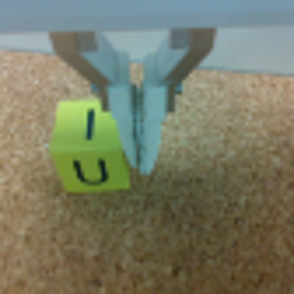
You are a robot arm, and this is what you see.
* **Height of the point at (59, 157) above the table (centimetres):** 3.2
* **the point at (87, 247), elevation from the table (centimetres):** 0.0
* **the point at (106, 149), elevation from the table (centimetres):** 3.6
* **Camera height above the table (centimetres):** 16.6
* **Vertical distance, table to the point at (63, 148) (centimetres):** 3.7
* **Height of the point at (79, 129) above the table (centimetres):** 3.9
